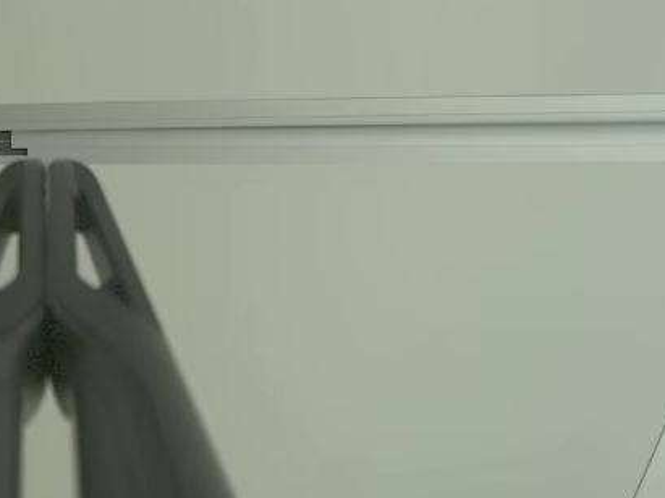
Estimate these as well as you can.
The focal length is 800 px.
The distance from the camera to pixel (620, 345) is 106.0 centimetres.
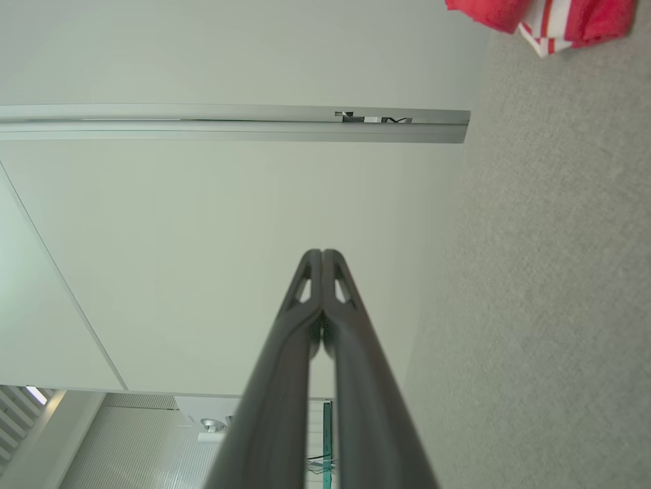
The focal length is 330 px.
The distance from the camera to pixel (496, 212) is 28.1 centimetres.
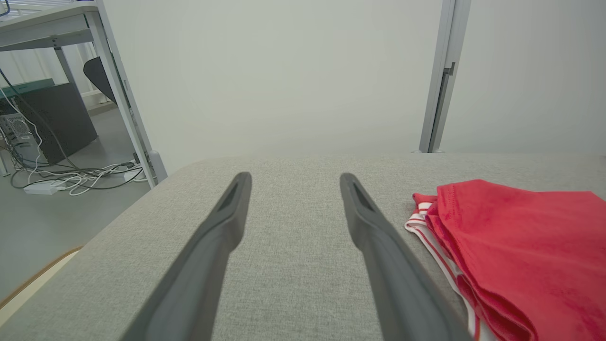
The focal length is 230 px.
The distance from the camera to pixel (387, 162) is 43.4 centimetres.
